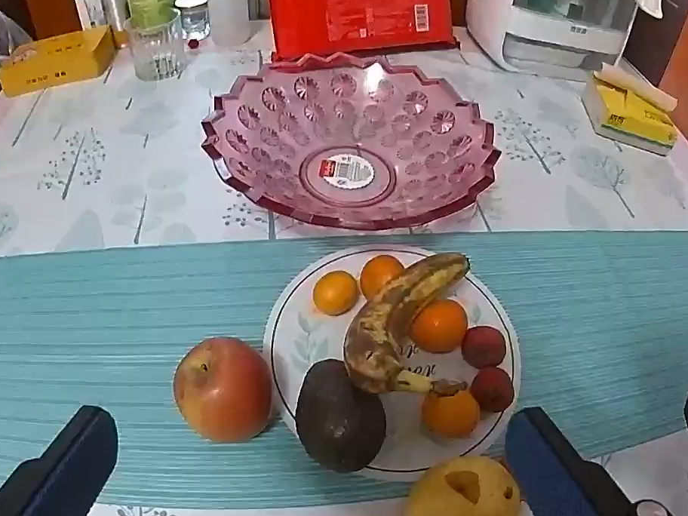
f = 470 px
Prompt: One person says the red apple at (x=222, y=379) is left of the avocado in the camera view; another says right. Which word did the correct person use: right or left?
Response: left

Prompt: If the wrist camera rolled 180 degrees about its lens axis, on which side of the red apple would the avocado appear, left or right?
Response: left

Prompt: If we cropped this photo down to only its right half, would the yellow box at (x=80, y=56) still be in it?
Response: no

